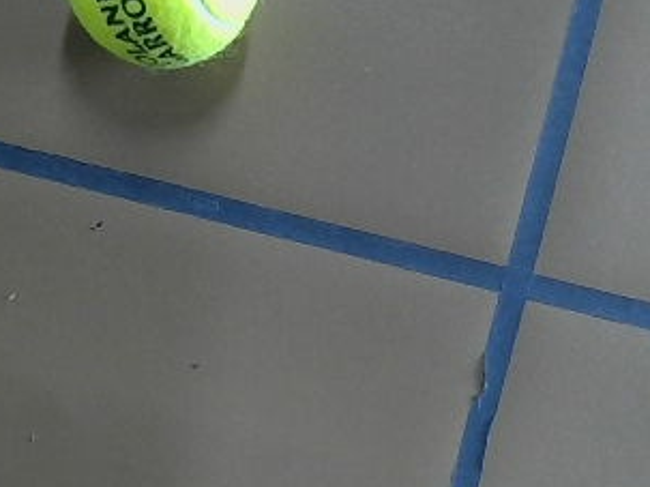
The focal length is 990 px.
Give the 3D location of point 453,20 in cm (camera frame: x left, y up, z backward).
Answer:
(-4.8, 8.4, -38.3)

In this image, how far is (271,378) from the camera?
37.2 cm

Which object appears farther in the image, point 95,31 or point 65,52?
point 65,52

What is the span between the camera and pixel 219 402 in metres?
0.371

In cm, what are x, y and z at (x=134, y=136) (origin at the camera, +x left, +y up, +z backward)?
(7.2, 4.1, -37.4)

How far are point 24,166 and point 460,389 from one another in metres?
0.185

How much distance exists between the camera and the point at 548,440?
0.377 m

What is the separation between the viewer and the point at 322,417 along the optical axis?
37.3 cm

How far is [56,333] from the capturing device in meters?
0.369

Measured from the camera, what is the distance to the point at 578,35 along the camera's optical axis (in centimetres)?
38.5

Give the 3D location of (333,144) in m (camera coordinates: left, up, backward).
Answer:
(-0.003, 0.037, -0.378)

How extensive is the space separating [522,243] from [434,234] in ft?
0.108

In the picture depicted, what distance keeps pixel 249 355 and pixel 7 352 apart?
0.302 ft

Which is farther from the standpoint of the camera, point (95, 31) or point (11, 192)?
point (11, 192)

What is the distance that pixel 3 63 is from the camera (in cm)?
37.3

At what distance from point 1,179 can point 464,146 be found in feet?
0.577

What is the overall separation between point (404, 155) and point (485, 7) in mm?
64

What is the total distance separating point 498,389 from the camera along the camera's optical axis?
37.7 centimetres

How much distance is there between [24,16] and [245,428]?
0.178m

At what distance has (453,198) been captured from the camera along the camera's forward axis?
1.246 ft
